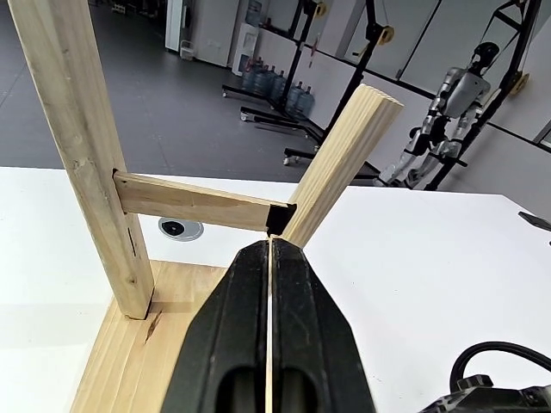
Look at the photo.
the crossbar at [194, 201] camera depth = 168 millimeters
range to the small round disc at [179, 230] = 353 millimeters
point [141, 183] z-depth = 155 millimeters
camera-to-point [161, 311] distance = 193 millimeters
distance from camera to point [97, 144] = 118 millimeters
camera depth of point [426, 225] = 606 millimeters
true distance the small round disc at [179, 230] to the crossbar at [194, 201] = 201 millimeters
